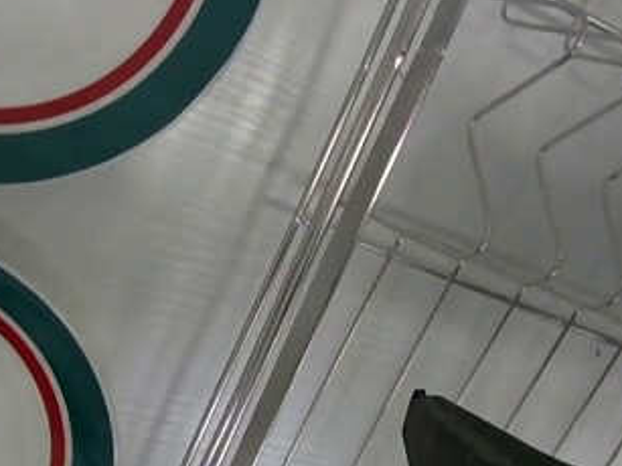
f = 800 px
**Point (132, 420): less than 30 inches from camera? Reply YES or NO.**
YES

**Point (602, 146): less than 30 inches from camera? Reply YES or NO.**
YES

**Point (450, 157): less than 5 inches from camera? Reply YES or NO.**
NO

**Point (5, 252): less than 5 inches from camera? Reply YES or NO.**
NO

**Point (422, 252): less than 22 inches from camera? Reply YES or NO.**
YES

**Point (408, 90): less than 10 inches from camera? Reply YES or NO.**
YES

